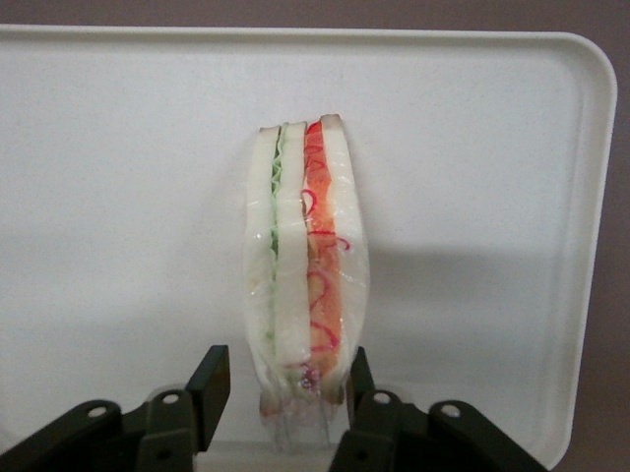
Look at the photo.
**Question:** Moving sideways at a steady speed, the cream tray at pixel (118, 197) would exit the picture slowest by heading which way, right or left? Answer in JSON.
**Answer:** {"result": "right"}

**Question:** Would the cream tray at pixel (118, 197) appear on the left or right if this photo were shown mirrored? Answer in JSON.
**Answer:** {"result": "right"}

